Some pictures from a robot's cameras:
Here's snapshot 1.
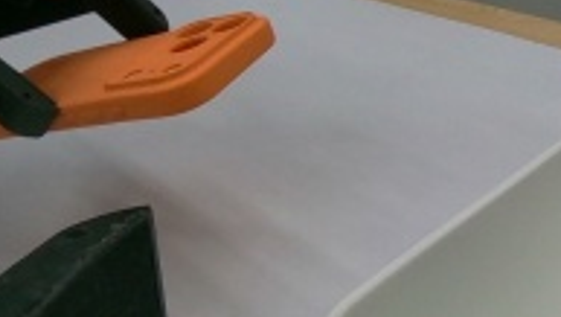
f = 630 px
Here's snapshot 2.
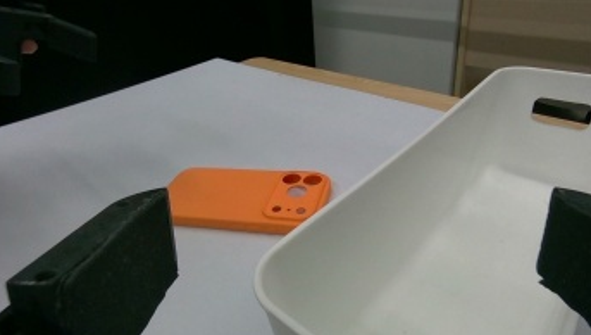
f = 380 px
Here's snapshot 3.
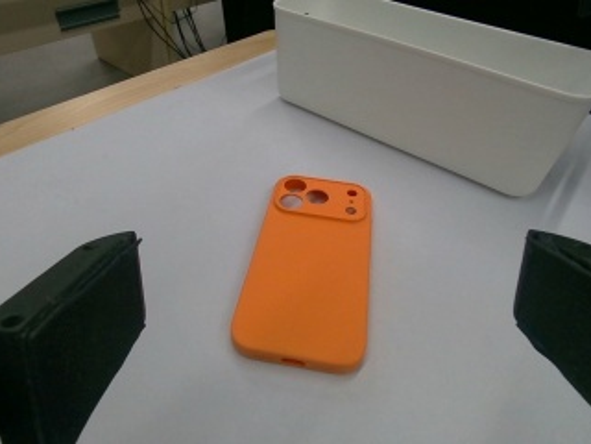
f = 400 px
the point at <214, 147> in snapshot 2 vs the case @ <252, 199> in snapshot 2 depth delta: 118 millimetres
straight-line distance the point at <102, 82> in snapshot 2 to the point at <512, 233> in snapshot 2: 1196 millimetres
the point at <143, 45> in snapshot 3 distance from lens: 1636 millimetres
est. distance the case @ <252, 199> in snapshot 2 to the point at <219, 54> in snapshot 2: 1223 millimetres
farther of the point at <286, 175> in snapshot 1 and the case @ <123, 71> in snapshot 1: The point at <286, 175> in snapshot 1
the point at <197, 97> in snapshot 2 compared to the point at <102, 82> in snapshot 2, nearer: The point at <197, 97> in snapshot 2
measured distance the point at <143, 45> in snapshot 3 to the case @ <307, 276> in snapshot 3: 1709 millimetres
